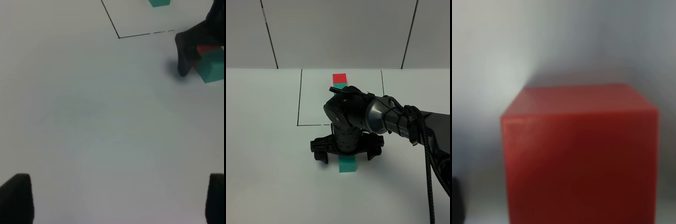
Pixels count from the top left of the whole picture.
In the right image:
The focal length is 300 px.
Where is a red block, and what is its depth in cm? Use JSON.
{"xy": [579, 158], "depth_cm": 8.8}
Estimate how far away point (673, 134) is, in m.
0.134
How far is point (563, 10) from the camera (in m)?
0.120
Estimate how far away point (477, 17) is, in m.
0.120
